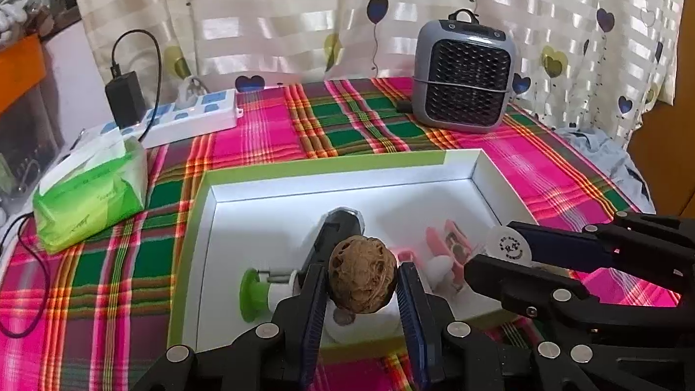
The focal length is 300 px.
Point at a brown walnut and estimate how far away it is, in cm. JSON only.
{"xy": [361, 272], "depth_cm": 10.8}
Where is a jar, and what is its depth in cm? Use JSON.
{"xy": [507, 247], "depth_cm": 12.5}
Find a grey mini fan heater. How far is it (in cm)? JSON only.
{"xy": [464, 78], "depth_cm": 30.6}
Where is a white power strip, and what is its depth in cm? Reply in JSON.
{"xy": [190, 117], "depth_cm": 31.6}
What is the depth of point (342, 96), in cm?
42.1
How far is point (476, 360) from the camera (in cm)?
6.4
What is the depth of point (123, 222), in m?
0.217
